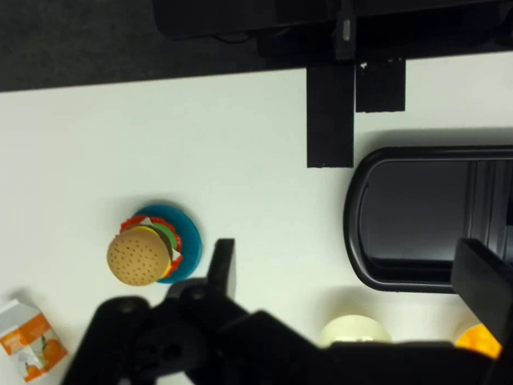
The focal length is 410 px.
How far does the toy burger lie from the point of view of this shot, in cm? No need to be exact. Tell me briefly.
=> 44 centimeters from the camera.
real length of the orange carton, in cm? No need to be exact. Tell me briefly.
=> Roughly 11 centimeters.
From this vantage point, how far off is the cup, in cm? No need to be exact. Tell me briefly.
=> About 46 centimeters from the camera.
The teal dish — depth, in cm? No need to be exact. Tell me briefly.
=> Depth: 48 centimeters.
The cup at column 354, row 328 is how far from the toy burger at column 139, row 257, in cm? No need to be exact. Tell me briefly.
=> Roughly 25 centimeters in a straight line.
